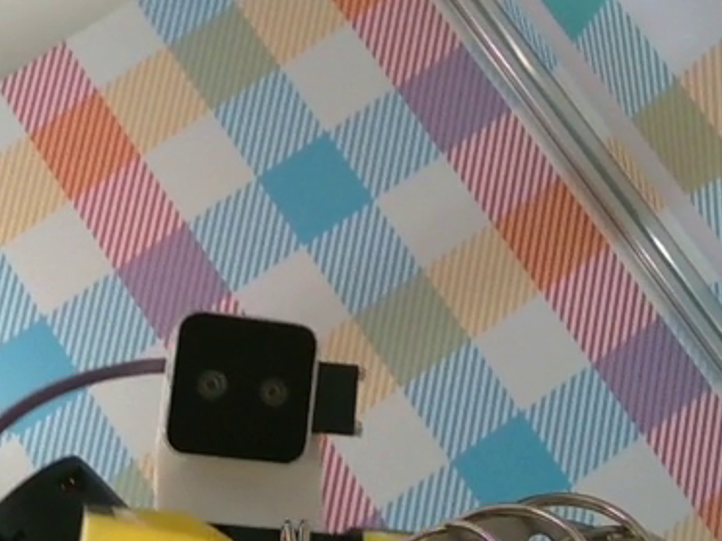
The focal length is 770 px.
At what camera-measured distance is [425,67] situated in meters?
0.83

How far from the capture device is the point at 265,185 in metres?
0.80

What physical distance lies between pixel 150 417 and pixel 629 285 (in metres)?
0.50

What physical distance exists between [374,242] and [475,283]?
0.11 m

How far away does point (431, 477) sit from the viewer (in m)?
0.76

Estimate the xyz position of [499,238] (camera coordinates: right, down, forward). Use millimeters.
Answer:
(140, -32, 806)

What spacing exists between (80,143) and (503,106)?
0.44 metres

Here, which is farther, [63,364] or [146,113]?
[146,113]

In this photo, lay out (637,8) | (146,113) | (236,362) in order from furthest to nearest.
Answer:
(146,113)
(637,8)
(236,362)

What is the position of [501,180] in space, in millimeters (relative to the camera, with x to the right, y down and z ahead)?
(143, -92, 817)

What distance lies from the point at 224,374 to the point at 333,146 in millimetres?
612

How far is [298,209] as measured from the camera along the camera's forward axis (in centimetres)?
79.4

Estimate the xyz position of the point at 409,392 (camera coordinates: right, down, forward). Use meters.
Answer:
(0.048, 0.123, 0.769)

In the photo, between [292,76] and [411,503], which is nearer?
[411,503]

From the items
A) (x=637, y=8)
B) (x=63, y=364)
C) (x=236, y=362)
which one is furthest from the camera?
(x=63, y=364)

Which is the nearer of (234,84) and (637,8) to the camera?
(637,8)

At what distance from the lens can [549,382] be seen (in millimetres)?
784

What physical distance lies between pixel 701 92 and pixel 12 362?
0.67m

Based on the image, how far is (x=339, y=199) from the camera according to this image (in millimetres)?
799

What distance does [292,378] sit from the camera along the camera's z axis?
0.732 ft

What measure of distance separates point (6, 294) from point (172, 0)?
0.36 metres

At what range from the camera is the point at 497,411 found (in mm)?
774

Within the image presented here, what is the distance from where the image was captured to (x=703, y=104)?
646 mm
